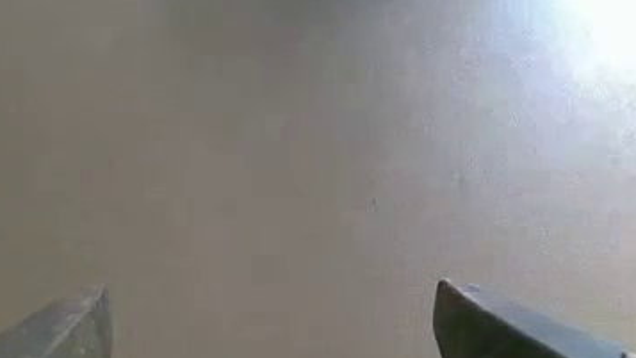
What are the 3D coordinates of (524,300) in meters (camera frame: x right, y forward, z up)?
(0.077, 0.229, -0.046)

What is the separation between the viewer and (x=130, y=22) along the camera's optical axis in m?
0.335

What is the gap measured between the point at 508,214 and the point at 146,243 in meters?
0.152

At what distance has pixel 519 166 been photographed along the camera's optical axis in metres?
0.272

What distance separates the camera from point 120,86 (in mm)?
299

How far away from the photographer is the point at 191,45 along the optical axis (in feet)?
1.058

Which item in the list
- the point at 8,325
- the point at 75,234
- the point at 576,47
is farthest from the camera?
the point at 576,47

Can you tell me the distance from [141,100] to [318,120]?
9.1 cm

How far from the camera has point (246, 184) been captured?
259 mm

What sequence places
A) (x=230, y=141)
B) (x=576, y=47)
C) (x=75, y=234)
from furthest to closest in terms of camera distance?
(x=576, y=47)
(x=230, y=141)
(x=75, y=234)

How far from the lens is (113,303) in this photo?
8.55 inches

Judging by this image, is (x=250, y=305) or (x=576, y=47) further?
(x=576, y=47)

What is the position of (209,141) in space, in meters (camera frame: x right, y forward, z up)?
(-0.053, 0.275, 0.018)

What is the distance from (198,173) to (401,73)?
0.120 metres

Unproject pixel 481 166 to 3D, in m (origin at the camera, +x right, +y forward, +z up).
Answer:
(0.071, 0.271, 0.005)

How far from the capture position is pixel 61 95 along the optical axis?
0.294 m

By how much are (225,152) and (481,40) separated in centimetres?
15.6

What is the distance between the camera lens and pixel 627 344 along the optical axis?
0.219 metres

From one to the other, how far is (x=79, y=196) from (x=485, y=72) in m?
0.211

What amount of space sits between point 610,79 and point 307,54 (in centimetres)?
15.1

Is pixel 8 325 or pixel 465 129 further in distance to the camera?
pixel 465 129

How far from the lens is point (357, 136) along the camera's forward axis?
281mm

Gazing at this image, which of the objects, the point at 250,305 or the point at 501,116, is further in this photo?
the point at 501,116
